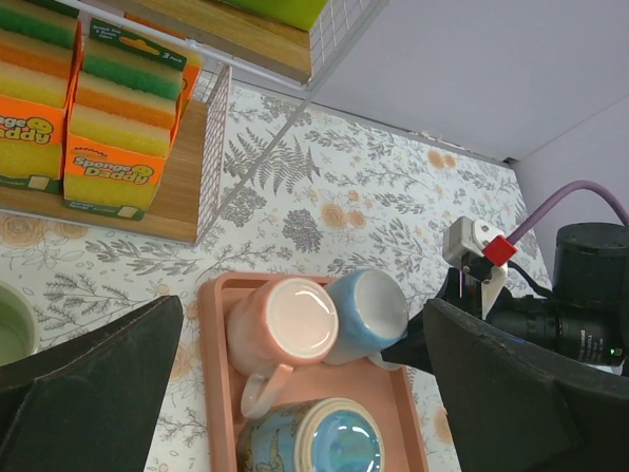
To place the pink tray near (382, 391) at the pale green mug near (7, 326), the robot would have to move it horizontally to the left in the image.
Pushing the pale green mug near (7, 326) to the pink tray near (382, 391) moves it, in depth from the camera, farther
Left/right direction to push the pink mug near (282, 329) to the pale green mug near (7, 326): left.
